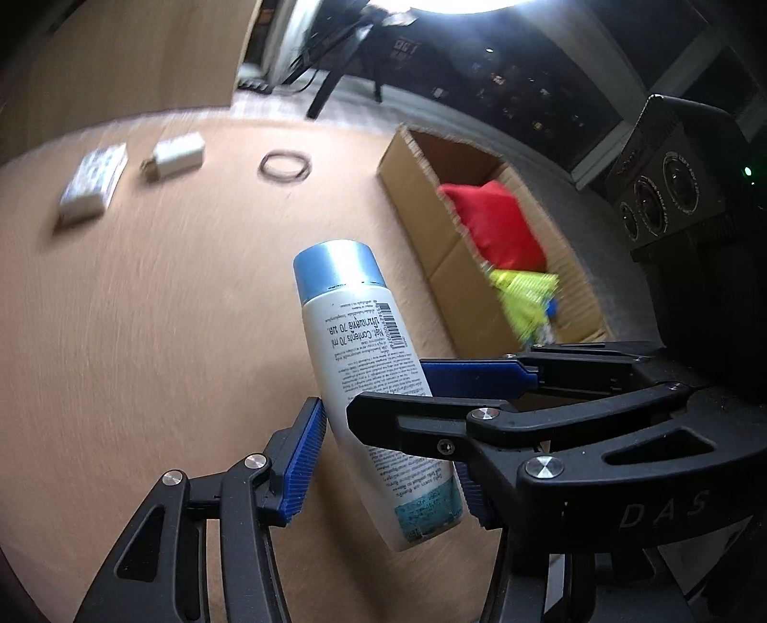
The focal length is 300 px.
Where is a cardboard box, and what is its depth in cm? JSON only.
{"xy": [419, 161], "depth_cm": 22.2}
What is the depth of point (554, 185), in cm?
61.6
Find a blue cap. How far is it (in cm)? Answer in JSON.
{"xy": [326, 267], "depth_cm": 12.9}
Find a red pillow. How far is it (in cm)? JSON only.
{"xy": [488, 211], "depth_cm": 26.5}
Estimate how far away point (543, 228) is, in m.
0.298
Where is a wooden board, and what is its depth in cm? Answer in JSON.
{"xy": [153, 344], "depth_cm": 14.4}
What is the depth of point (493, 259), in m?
0.257
